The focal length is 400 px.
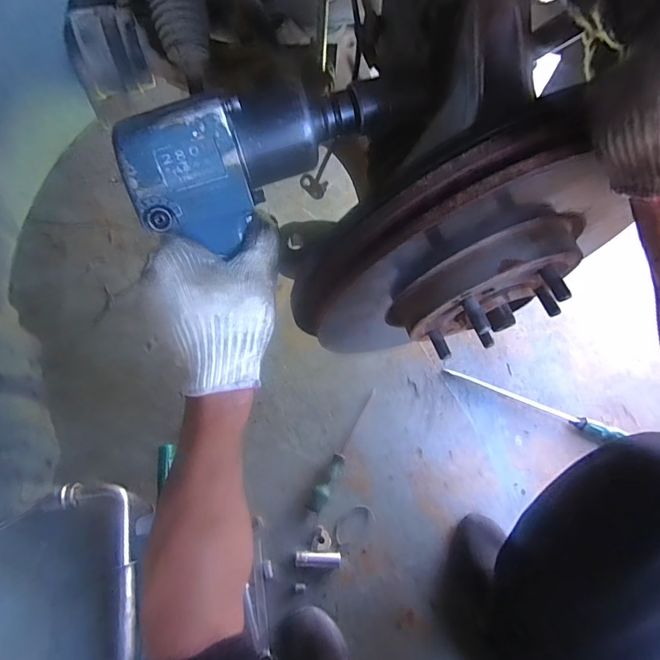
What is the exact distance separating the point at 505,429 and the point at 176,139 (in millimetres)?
764

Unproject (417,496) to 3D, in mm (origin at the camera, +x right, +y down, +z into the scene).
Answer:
(162, 309, 737)

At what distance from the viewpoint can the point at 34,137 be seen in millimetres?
409

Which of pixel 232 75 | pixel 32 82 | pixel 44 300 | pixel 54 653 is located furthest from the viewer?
pixel 44 300

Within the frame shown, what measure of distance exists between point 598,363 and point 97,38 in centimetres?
96.8

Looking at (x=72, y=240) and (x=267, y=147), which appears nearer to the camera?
(x=267, y=147)

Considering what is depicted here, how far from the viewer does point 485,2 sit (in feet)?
0.729

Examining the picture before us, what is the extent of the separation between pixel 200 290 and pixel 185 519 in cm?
17.5

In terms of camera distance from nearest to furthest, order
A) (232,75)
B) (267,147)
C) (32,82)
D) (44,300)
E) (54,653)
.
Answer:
(267,147) < (32,82) < (232,75) < (54,653) < (44,300)

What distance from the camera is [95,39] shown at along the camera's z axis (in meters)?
0.430

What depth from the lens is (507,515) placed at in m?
0.720

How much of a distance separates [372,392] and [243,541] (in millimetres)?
476

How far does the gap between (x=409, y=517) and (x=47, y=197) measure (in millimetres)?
1020

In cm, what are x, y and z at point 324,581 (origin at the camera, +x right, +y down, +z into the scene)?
(-0.9, 43.9, 69.2)

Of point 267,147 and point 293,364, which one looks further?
point 293,364

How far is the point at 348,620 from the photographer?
66.9cm

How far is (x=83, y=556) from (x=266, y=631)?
35.3cm

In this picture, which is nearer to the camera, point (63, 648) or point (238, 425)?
point (238, 425)

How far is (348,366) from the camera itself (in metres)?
0.812

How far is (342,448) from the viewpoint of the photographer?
761 mm

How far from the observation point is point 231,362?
274 millimetres

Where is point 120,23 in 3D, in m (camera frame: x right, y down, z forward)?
(-0.229, -0.334, 0.432)

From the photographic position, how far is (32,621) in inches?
27.50
